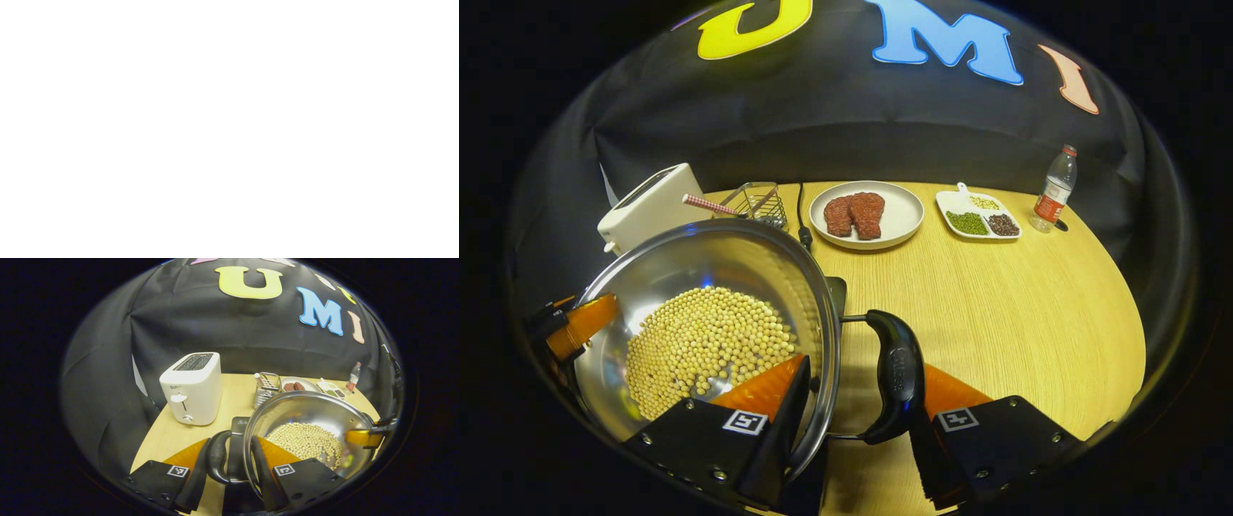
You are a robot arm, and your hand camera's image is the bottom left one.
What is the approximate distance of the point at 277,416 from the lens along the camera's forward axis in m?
0.21

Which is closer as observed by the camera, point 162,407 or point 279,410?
point 279,410

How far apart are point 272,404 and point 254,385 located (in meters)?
0.35

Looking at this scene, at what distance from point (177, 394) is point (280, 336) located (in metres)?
0.54

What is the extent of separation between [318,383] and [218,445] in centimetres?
68.2

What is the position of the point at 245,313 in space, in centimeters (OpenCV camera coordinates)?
(7.2, -39.6, 42.2)

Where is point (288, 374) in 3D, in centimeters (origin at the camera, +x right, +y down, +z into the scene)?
(34.2, -9.5, 60.3)

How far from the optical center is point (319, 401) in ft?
0.66

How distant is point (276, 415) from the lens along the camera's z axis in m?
0.21

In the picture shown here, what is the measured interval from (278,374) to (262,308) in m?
0.42

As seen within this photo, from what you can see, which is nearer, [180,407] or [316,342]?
[180,407]

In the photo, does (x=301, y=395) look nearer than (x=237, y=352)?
Yes

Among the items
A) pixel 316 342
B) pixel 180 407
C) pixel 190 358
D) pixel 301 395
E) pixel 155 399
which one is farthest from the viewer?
pixel 155 399

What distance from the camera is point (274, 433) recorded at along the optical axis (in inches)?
7.64

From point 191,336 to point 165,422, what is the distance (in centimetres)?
45.9

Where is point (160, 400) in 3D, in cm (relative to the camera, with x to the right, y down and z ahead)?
(-51.6, 10.4, 74.6)

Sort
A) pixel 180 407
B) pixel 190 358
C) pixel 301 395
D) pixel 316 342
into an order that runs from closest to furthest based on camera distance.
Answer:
pixel 301 395
pixel 180 407
pixel 190 358
pixel 316 342

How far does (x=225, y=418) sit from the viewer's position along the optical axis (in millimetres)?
363

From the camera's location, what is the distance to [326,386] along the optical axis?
0.49 m

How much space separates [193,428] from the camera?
0.32 meters

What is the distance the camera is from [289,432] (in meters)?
0.19

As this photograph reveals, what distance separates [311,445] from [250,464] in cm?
15.5

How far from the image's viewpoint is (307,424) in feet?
0.66
